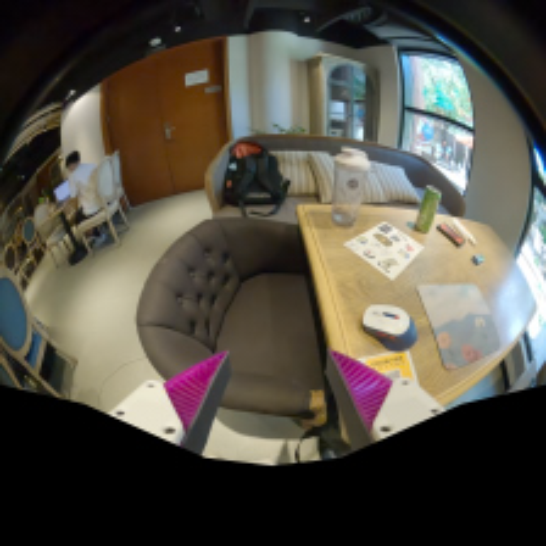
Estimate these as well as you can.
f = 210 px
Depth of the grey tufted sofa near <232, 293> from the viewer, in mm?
755 millimetres.
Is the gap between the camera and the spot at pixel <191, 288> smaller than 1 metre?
Yep.
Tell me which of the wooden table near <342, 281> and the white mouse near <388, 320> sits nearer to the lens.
The white mouse.
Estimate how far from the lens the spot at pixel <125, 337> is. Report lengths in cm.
111.3 centimetres.
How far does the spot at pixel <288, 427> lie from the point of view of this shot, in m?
0.785 metres.
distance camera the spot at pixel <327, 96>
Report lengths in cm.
179.5 centimetres.
